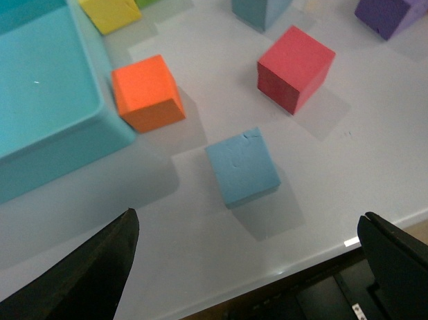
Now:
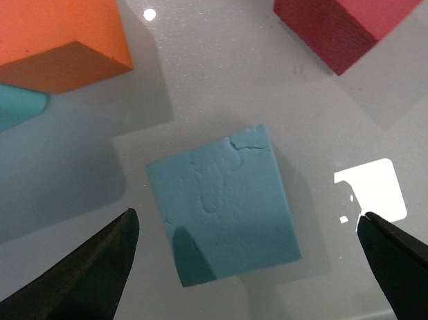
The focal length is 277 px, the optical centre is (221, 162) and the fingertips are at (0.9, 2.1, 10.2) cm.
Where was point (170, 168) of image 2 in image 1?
[216, 148]
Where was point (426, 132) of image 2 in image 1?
[342, 140]
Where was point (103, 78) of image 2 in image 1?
[169, 123]
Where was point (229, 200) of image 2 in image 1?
[245, 160]
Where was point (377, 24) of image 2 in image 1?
[299, 85]
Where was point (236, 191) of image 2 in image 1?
[248, 156]
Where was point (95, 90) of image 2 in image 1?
[163, 130]
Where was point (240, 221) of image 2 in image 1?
[250, 169]
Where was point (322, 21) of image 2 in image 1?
[279, 89]
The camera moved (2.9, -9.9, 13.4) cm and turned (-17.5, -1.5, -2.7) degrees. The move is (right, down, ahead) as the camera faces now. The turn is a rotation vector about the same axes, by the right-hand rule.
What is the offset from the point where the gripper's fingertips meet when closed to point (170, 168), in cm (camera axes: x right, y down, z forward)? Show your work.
In image 1: (216, 148)
Lens distortion: small
Corrected for the turn = (216, 148) rotated by (17.5, 1.5, 2.7) degrees = (226, 59)
Disparity in y = 59 - 168 = -109 px
Pixels from centre = 59 - 162 = -103 px
Depth = (focal length * move down - pixels from centre * move ahead) / disparity = (277 * (-9.9) - (-103) * 13.4) / (-109) = (-2742.3 - (-1380.2)) / (-109) = -1362.1 / (-109) = 12.5 cm
Right of the camera = (x - centre x) * depth / focal length = (170 - 221) * 12.5 / 277 = -2.3 cm
Down from the camera = (y - centre y) * depth / focal length = (168 - 162) * 12.5 / 277 = 0.3 cm
From the fingertips = (right, down, depth) - fingertips = (-2.3, 0.3, 12.5) - (0.9, 2.1, 10.2) = (-3.2, -1.8, 2.3) cm
Between the fingers? no
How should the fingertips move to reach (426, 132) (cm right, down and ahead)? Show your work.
In image 1: (342, 140)
Lens distortion: small
Corrected for the turn = (342, 140) rotated by (17.5, 1.5, 2.7) degrees = (363, 56)
Disparity in y = 56 - 132 = -76 px
Pixels from centre = 56 - 162 = -106 px
Depth = (focal length * move down - pixels from centre * move ahead) / disparity = (277 * (-9.9) - (-106) * 13.4) / (-76) = (-2742.3 - (-1420.4)) / (-76) = -1321.9 / (-76) = 17.4 cm
Right of the camera ≈ 13.1 cm
Down from the camera ≈ -1.9 cm
From the fingertips = (right, down, depth) - fingertips = (13.1, -1.9, 17.4) - (0.9, 2.1, 10.2) = (12.2, -4.0, 7.2) cm
Between the fingers? no
